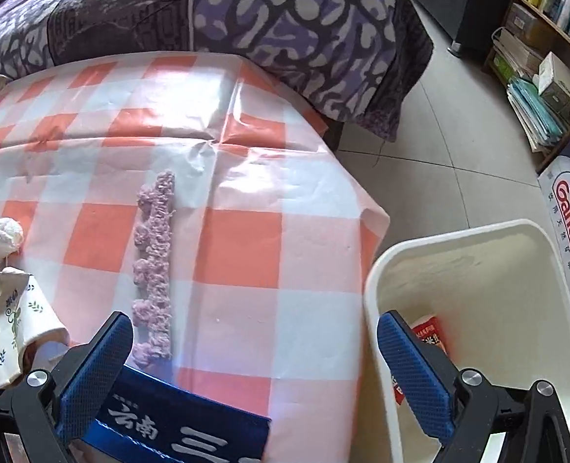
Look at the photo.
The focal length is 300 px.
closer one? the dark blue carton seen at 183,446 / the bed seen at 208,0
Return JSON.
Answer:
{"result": "dark blue carton"}
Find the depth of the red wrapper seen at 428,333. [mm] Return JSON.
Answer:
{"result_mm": 390}
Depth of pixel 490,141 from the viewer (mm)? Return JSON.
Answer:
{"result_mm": 655}
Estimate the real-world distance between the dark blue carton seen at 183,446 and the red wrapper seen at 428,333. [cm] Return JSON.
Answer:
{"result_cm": 38.2}
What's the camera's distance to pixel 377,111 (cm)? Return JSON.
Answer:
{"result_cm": 40.6}
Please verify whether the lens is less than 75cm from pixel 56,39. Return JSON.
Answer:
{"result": true}
